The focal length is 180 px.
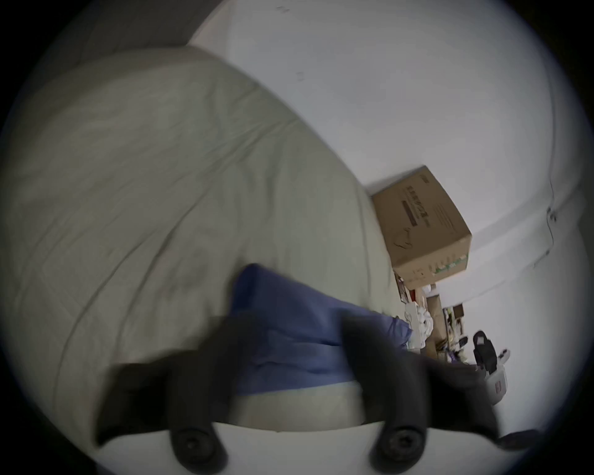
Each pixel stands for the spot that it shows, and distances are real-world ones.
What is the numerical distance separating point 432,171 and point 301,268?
1.318 m

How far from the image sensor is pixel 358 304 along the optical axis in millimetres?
402

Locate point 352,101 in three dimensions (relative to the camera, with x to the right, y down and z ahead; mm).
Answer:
(290, -719, 710)

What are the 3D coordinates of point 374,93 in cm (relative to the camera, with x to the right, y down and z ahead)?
(40.3, -75.7, 65.2)

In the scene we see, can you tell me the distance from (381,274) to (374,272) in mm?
95

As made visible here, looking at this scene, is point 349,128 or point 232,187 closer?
point 232,187

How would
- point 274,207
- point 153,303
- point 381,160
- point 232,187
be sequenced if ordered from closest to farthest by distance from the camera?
1. point 153,303
2. point 232,187
3. point 274,207
4. point 381,160

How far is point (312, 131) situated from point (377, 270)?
2.396 ft

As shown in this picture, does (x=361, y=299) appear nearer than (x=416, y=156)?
Yes

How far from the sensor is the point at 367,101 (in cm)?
69.8

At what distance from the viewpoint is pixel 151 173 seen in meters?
0.161

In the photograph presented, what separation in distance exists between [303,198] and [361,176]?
88.2 centimetres

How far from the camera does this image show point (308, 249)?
0.340 m

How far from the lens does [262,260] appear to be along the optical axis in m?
0.245

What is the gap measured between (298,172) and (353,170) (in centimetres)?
77.8

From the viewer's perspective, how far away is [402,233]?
92.6 cm

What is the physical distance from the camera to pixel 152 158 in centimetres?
16.6

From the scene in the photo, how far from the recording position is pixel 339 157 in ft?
3.231

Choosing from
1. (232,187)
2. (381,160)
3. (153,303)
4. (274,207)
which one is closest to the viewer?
(153,303)

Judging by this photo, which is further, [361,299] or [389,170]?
[389,170]

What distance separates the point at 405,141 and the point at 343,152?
1.357 feet

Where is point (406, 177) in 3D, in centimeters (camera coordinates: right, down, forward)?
(78.1, -43.6, 106.1)

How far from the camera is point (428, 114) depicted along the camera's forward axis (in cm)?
67.1
